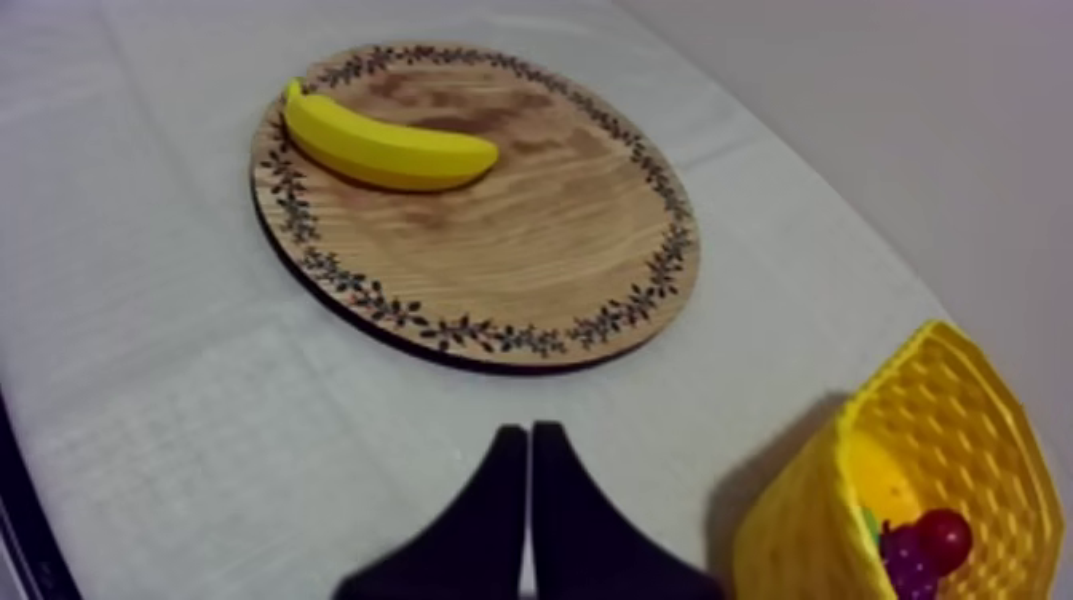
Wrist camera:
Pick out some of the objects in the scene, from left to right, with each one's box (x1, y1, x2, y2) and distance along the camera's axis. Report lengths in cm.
round wooden board: [251, 41, 699, 372], 38.6 cm
yellow banana: [284, 80, 498, 191], 32.9 cm
yellow woven basket: [734, 322, 1063, 600], 35.2 cm
yellow fruit: [848, 431, 923, 528], 36.7 cm
red round fruit: [913, 509, 972, 576], 31.7 cm

